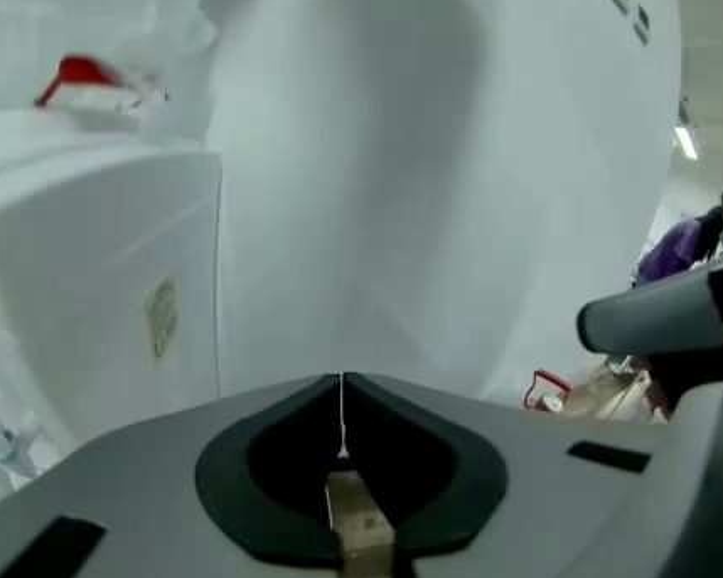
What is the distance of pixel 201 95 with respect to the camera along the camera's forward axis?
20.0 centimetres

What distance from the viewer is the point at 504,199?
0.36 metres

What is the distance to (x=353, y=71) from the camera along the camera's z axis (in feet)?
0.75

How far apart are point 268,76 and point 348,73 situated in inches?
3.55

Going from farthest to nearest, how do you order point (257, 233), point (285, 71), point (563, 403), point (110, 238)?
1. point (563, 403)
2. point (257, 233)
3. point (285, 71)
4. point (110, 238)

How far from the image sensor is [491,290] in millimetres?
457

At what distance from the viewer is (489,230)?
1.266 ft

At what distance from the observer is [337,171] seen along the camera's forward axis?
28.7 cm

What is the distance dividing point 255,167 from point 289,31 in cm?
16.4

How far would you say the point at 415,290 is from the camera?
0.41 metres

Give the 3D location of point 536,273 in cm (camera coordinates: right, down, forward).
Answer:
(36.0, -2.4, 47.0)

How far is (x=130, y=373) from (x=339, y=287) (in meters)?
0.28

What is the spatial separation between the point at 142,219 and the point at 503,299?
55.4 centimetres

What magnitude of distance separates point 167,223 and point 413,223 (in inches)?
11.63

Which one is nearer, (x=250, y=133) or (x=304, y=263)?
(x=250, y=133)

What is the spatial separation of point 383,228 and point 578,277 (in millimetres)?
538

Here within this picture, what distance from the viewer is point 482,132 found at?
299mm

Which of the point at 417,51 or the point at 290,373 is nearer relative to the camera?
the point at 417,51

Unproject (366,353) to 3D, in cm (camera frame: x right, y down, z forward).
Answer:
(1.0, 11.7, 45.9)

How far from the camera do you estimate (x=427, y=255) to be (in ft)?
1.25

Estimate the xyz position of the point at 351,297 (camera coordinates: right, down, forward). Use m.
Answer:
(-0.015, 0.013, 0.388)

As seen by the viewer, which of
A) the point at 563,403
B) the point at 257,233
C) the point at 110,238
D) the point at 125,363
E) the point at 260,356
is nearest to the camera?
the point at 110,238

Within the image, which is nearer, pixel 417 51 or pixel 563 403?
pixel 417 51
